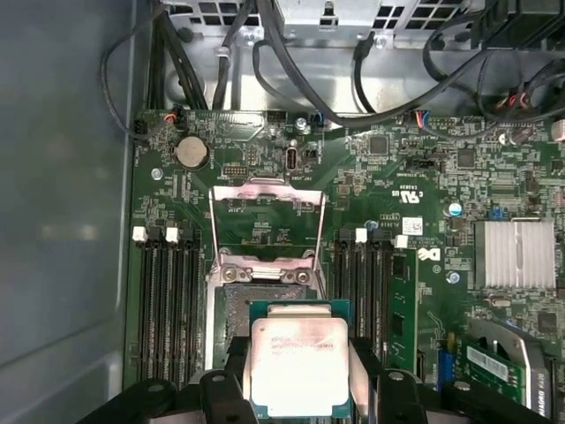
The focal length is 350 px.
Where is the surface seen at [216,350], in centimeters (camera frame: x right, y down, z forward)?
(-4.0, 8.5, 22.2)

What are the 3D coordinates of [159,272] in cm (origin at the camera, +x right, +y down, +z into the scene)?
(-7.8, 3.6, 22.4)

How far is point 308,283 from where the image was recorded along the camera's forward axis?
8.69 inches

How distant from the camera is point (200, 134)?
0.233 meters

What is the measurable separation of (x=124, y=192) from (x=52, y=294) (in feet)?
0.278

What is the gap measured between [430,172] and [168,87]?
0.629 ft

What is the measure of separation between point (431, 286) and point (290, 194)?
0.108 m

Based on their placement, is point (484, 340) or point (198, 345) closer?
point (484, 340)

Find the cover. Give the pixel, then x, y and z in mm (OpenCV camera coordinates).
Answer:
(266, 188), at (-9, -18, 229)

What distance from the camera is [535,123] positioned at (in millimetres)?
231

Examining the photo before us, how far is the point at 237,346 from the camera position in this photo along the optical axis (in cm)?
14.1

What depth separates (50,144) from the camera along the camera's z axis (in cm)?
15.0

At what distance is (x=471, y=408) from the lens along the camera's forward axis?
0.097 meters

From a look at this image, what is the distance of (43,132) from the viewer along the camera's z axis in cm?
14.5

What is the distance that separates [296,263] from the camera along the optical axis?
8.65 inches

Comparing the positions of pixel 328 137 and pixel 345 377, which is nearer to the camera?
pixel 345 377

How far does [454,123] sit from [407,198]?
0.060 m

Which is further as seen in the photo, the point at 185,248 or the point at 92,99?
the point at 185,248
